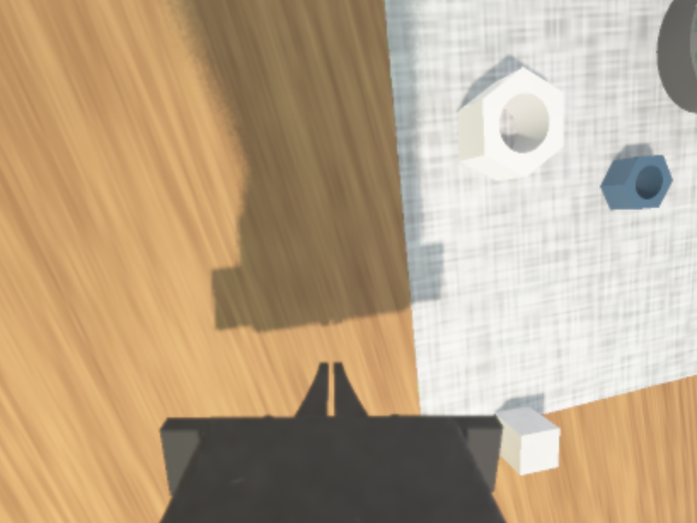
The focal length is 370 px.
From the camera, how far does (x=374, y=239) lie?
0.175 meters

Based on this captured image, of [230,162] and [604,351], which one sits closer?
[230,162]

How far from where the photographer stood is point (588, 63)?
19.1 centimetres

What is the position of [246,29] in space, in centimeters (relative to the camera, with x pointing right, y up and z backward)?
(-4.2, 9.3, -15.0)

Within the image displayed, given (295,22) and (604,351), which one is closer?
(295,22)

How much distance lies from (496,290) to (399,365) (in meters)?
0.064

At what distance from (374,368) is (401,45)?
0.150 m

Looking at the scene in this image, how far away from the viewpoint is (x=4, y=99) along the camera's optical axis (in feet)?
0.434

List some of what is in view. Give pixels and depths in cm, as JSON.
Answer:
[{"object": "nut", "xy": [530, 121], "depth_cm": 17.6}, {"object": "cube", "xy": [529, 440], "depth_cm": 18.5}]

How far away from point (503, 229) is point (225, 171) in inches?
5.39

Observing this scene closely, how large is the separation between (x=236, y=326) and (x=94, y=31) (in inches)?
5.02

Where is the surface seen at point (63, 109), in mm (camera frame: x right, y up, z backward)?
(-109, 58, -138)

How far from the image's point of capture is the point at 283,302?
168mm

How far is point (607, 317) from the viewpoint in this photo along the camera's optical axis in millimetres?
215

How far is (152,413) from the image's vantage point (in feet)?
0.524

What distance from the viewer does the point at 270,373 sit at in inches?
6.73

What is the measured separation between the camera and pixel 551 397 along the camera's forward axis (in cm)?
21.3
